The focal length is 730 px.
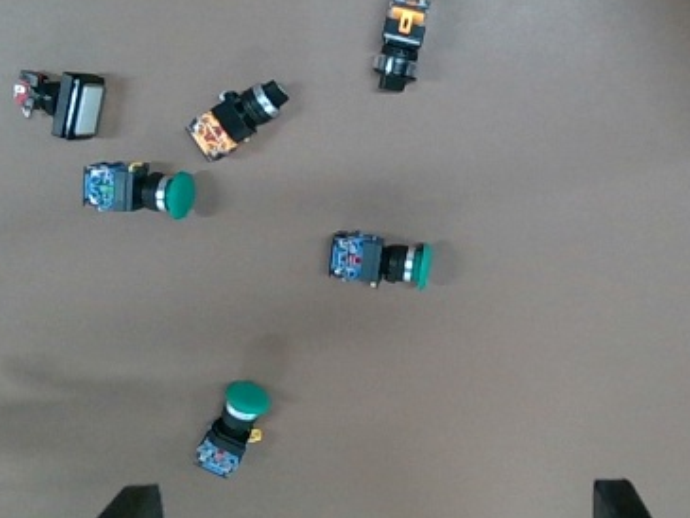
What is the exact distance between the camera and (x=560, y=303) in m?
0.596

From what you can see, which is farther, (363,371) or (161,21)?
(363,371)

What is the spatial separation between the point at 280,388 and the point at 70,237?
0.215 m

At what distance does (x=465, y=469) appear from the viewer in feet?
2.115

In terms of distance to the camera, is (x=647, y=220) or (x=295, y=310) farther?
(x=295, y=310)

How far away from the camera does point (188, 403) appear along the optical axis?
2.159 ft

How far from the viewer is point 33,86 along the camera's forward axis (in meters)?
0.584

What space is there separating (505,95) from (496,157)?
0.050 metres

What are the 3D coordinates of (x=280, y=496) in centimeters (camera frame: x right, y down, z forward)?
(-5.6, 21.1, 67.1)

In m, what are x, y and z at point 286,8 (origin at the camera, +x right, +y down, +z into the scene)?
(-0.044, -0.192, 0.561)

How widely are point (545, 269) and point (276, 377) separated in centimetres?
24.6

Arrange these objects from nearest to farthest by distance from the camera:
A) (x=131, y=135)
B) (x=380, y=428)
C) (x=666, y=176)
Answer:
1. (x=666, y=176)
2. (x=131, y=135)
3. (x=380, y=428)

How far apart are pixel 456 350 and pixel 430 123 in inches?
7.55

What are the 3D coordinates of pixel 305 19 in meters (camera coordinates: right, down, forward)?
(-0.030, -0.184, 0.562)

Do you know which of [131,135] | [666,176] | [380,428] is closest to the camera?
[666,176]

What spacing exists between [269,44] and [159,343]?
26.8cm

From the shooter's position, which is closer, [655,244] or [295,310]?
[655,244]

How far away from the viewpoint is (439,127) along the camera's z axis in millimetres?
571

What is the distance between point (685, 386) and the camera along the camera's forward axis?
23.67 inches

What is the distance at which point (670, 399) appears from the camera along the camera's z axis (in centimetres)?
60.6

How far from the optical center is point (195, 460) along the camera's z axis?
0.672 m

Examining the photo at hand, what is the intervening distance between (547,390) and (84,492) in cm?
42.3

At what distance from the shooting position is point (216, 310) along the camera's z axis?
63.2 cm
